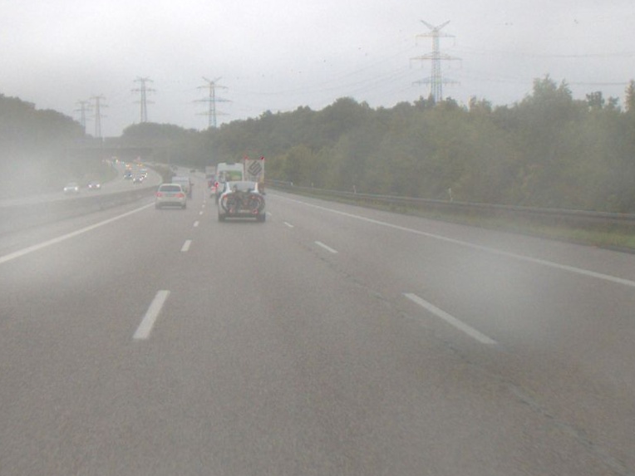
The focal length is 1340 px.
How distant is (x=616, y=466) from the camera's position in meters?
7.61

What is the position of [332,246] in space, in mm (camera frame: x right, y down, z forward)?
(338, 195, 33529)

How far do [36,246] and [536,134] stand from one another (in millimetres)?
32009

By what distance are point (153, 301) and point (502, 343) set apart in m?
5.86

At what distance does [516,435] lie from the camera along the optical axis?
28.0 feet

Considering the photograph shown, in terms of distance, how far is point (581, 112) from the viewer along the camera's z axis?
60.0 m

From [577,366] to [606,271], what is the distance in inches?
503

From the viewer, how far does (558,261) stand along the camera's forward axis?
2733 centimetres

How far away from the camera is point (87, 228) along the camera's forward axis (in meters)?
43.9

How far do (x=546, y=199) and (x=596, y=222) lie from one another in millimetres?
14895

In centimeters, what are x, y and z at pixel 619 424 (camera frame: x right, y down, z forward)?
(194, 115, 887)

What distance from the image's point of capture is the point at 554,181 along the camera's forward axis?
58.0 metres

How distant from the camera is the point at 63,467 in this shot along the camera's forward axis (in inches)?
290

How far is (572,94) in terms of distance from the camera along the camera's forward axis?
198ft

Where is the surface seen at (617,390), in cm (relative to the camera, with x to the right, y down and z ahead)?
(224, 109, 1032)

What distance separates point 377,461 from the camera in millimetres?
7647
